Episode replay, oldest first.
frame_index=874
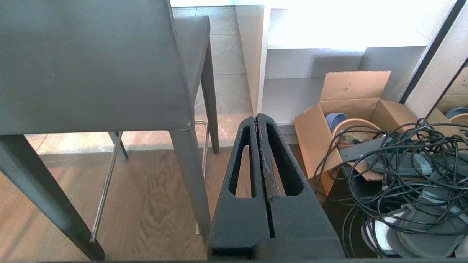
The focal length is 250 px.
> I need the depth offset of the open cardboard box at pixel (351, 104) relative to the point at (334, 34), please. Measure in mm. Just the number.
128
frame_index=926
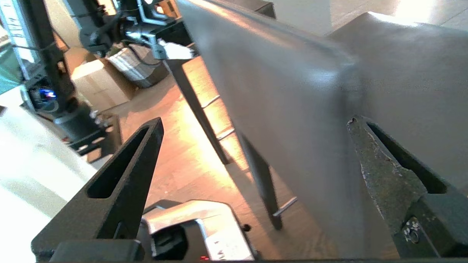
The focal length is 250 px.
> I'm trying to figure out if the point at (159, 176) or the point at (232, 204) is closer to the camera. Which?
point at (232, 204)
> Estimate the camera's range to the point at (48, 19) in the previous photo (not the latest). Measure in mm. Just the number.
274
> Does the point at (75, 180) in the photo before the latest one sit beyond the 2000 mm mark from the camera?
No
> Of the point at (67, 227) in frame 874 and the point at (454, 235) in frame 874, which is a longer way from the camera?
point at (67, 227) in frame 874
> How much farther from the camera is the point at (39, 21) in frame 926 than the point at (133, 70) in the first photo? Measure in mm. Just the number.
142
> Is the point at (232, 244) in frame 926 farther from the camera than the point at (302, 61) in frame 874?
No
